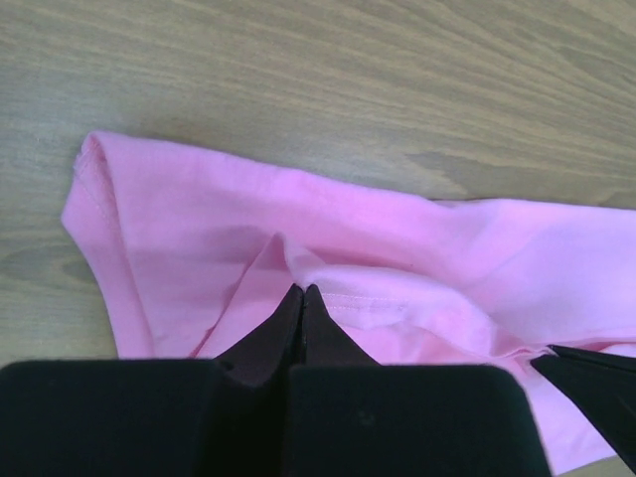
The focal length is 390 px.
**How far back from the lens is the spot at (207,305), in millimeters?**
Approximately 191 millimetres

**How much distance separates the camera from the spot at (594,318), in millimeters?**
Approximately 319 millimetres

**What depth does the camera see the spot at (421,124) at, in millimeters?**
Approximately 227 millimetres

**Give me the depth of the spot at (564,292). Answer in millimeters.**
Approximately 297 millimetres

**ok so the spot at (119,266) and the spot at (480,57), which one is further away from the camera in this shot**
The spot at (480,57)

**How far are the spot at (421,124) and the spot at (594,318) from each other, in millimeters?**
Approximately 232 millimetres

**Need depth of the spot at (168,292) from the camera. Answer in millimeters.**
Approximately 183 millimetres

